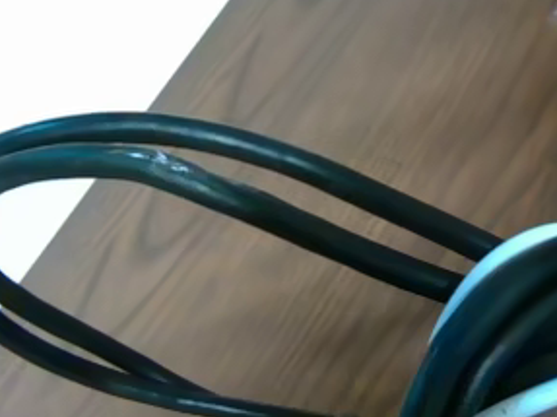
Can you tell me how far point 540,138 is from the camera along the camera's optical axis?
0.349 meters

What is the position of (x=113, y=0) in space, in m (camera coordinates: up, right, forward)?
(0.160, -0.123, 0.527)

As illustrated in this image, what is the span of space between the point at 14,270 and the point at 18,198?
0.058 meters

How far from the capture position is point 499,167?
0.354 meters

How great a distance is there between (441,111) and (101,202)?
28.4cm

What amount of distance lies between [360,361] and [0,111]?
322mm

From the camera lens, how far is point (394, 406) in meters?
0.319

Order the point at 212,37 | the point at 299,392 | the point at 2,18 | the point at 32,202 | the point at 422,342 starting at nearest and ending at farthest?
the point at 422,342, the point at 299,392, the point at 2,18, the point at 32,202, the point at 212,37

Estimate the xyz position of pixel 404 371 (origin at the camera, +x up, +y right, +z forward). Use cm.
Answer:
(-8.6, 6.7, 32.5)

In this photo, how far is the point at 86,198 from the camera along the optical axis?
1.806 feet

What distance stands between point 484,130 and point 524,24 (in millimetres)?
87

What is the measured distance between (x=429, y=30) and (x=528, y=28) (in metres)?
0.073

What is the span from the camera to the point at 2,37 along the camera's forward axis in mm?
484

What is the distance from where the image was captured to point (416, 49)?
44.0 centimetres

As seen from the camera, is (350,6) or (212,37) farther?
(212,37)

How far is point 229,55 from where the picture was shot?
1.803ft

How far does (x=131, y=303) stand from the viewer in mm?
462

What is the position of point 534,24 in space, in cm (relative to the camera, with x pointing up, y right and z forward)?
(12.2, 16.8, 39.3)

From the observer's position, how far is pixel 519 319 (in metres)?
0.074

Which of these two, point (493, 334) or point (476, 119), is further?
point (476, 119)

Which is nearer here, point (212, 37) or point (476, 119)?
point (476, 119)

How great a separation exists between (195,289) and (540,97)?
255 mm

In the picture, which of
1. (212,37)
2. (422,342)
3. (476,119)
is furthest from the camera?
(212,37)
